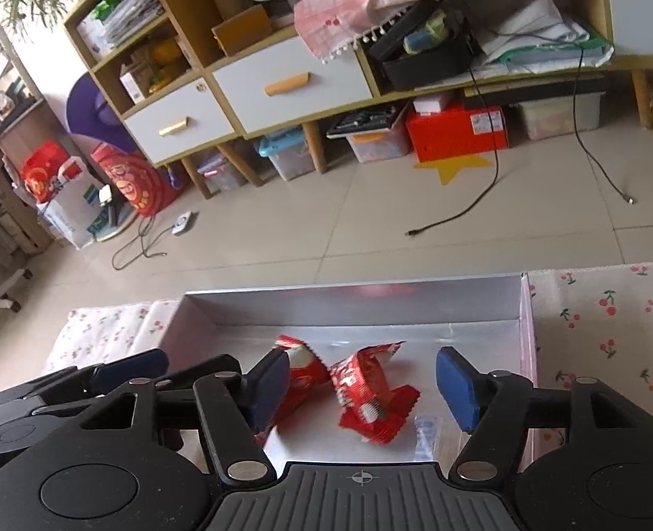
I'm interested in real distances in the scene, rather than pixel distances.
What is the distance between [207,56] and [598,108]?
94.8 cm

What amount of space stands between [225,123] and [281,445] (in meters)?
0.92

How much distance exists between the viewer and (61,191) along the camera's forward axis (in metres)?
1.36

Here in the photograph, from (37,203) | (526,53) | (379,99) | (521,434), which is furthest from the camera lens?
(37,203)

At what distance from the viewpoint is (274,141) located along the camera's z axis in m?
1.02

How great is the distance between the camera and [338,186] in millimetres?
986

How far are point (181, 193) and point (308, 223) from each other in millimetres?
677

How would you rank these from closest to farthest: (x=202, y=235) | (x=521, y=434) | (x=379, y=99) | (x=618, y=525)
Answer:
(x=618, y=525), (x=521, y=434), (x=379, y=99), (x=202, y=235)

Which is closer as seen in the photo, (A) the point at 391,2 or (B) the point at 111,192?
(A) the point at 391,2

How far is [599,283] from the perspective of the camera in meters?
0.21

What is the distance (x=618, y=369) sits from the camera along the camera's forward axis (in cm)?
16.7

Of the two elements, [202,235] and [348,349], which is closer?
[348,349]

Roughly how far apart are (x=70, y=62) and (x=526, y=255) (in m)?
1.73

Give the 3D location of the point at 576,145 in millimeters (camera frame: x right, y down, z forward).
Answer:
(557, -272, 719)

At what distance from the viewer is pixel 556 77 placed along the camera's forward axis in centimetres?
63.2

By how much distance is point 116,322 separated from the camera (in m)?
0.40

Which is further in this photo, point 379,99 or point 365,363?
point 379,99

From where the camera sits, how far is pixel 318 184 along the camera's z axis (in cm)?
102.8

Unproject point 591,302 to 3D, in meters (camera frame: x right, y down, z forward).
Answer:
(0.163, 0.023, 0.201)

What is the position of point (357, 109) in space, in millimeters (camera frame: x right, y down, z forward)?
(69, -377, 891)

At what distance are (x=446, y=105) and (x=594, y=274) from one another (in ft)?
2.29

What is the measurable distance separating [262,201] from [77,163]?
97.8 centimetres

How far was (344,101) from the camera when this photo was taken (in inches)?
32.96
